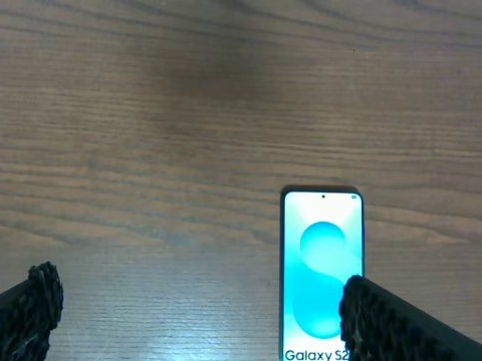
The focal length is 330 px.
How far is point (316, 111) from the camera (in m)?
0.309
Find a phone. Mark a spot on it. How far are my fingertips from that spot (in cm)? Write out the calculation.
Where the fingertips would meet: pixel (197, 296), depth ≈ 9.5 cm
Phone: pixel (322, 209), depth ≈ 29.1 cm
Ahead = object depth − fingertip depth = 29.1 − 9.5 = 19.6 cm
Right of the fingertips ≈ 10.9 cm
Down from the fingertips ≈ -0.9 cm
Total distance = √(ahead² + right² + down²) = √(19.6² + 10.9² + (-0.9)²) = 22.4 cm
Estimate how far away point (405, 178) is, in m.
0.309
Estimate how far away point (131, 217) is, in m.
0.289
